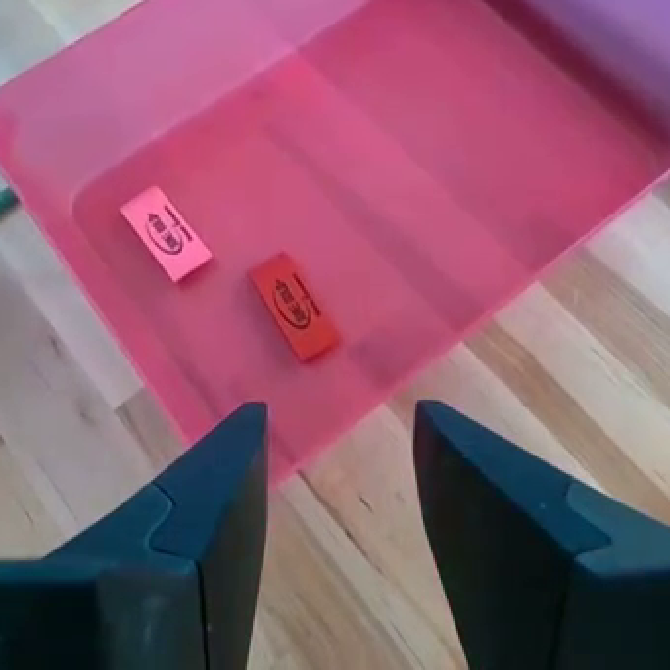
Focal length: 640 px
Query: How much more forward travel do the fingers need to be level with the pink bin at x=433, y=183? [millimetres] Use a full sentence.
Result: Only counting the approach direction, the pink bin at x=433, y=183 is forward of the fingertip plane by 208 mm.
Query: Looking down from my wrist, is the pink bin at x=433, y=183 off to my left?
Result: No
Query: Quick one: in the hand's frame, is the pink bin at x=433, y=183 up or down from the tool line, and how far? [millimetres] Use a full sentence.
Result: In the end effector frame, the vertical misalignment between the approach axis and the pink bin at x=433, y=183 is 10 mm up.
